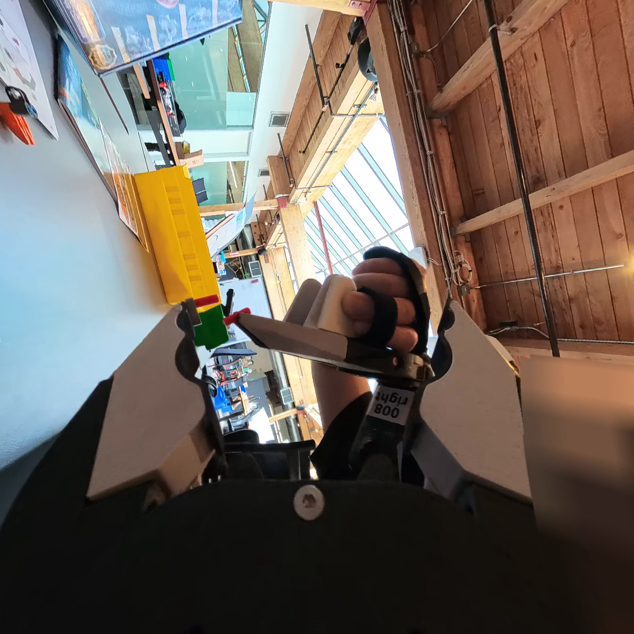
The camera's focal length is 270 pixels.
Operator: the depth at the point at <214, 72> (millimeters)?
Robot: 4393
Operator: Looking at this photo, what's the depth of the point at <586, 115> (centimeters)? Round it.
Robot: 185
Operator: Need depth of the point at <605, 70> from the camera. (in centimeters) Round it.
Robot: 173
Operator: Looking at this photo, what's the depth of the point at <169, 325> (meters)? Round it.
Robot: 0.11
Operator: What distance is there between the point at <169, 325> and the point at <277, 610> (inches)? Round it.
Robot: 4
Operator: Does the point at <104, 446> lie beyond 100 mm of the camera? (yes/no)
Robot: no
